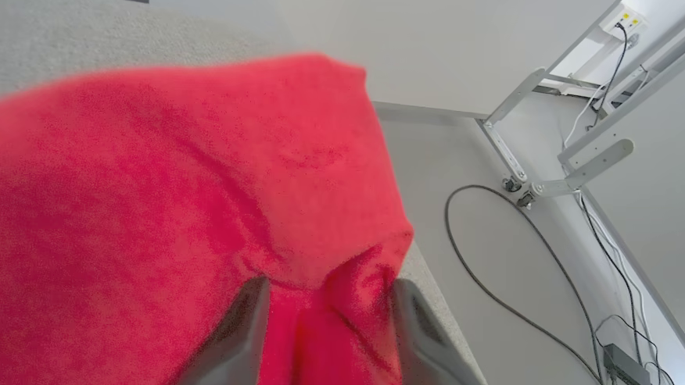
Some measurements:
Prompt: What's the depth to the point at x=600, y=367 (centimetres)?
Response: In this image, the depth of the point at x=600, y=367 is roughly 58.0 centimetres.

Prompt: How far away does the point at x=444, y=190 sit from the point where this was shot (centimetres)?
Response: The distance between the lens and the point at x=444, y=190 is 68.3 centimetres.

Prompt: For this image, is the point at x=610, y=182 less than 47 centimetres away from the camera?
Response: No.

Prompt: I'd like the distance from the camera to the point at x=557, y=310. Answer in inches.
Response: The camera is separated from the point at x=557, y=310 by 24.2 inches.

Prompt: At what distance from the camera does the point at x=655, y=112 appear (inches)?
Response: Seen from the camera, the point at x=655, y=112 lies at a depth of 26.2 inches.

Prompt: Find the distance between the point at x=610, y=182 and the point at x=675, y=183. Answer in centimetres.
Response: The actual distance between the point at x=610, y=182 and the point at x=675, y=183 is close to 9.9 centimetres.

